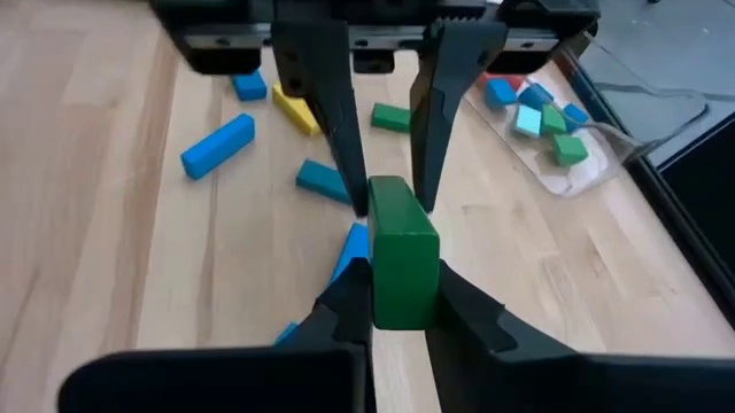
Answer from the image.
### Need depth of the spot at pixel column 5, row 193 from the camera. Report lengths in mm. Return JSON.
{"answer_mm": 290}

### Compared with the spot at pixel column 129, row 53, is the spot at pixel column 726, row 212 closer to the camera? Return JSON.
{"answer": false}

### How far away from the viewer does the spot at pixel column 76, row 189 sit in mm? Return JSON.
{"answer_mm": 304}

### How far off is the spot at pixel column 324, row 168 from whoever took this picture in mm? Return JSON.
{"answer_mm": 354}

